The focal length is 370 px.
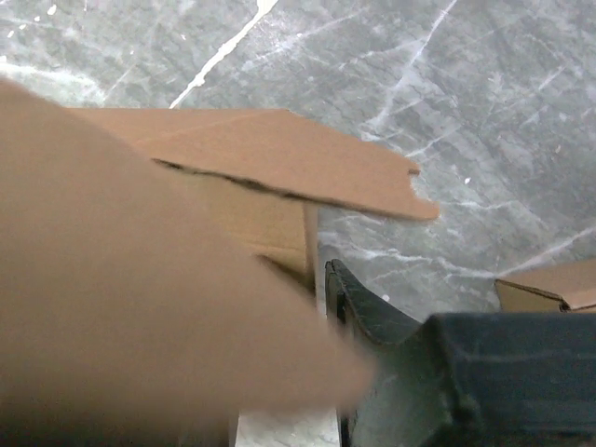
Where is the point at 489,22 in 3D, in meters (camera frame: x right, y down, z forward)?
(0.098, -0.105, 0.192)

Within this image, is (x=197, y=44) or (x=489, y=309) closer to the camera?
(x=489, y=309)

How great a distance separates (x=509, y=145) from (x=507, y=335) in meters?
0.18

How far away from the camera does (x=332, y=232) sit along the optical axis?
0.647 ft

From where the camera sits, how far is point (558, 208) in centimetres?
18.4

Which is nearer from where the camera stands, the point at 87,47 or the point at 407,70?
the point at 407,70

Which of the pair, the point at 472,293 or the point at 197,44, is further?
the point at 197,44

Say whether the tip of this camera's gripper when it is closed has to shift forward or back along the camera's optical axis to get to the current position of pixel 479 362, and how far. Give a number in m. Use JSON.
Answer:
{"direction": "back", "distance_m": 0.118}

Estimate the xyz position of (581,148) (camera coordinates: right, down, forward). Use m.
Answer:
(0.141, -0.037, 0.184)

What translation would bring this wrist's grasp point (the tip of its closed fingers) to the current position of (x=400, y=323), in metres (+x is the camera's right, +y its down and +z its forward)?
(0.024, 0.006, -0.069)

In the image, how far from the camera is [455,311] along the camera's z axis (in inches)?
7.67

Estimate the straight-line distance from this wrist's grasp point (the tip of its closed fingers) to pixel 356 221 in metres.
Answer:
0.06

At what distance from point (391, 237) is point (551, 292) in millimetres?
77

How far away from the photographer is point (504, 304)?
18.0 centimetres

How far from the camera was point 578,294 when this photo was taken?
12.7cm

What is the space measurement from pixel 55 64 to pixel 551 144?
0.941 feet

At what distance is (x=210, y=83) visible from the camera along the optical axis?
20.9 cm

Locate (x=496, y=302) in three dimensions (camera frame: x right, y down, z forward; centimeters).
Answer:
(9.8, 4.2, 18.6)

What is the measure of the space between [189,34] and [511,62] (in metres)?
0.18

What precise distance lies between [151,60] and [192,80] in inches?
1.14

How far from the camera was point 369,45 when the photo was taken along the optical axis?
19.9cm

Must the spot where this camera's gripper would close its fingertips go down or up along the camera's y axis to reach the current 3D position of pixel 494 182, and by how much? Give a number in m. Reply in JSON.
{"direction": "up", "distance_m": 0.036}

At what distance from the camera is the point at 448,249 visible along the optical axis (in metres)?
0.19

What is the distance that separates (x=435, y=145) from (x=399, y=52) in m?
0.05

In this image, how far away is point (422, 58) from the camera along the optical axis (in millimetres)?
195
